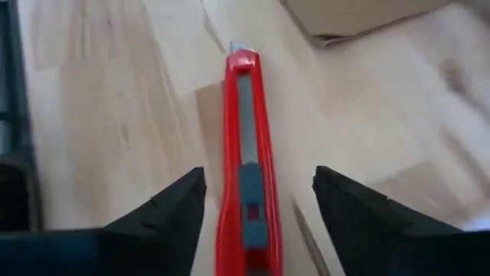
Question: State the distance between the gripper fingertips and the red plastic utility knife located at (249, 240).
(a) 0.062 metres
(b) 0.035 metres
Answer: (b)

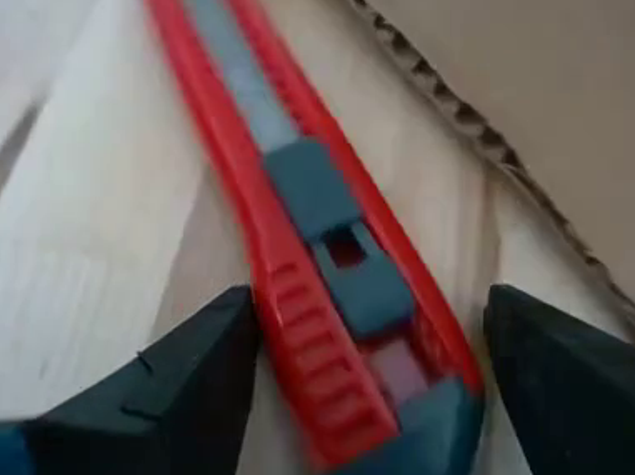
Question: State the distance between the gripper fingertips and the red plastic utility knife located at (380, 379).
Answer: 0.015 metres

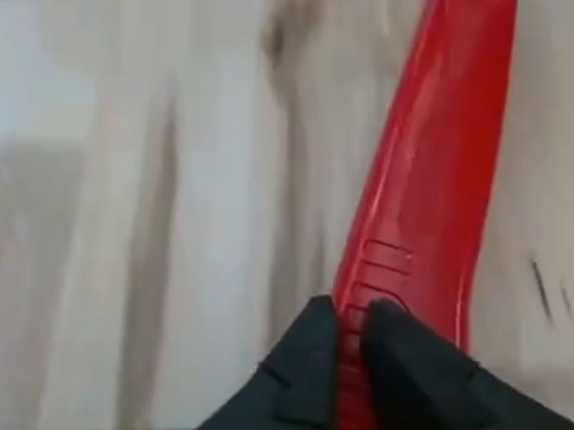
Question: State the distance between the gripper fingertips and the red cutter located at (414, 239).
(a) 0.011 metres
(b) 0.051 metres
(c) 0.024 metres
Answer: (c)

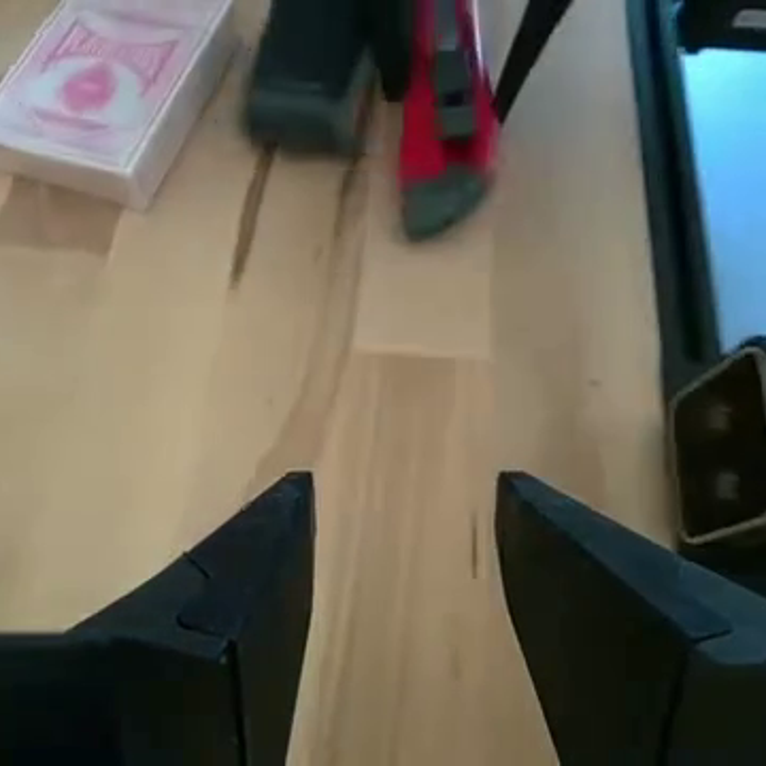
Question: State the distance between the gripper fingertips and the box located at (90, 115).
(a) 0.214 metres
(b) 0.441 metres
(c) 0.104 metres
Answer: (a)

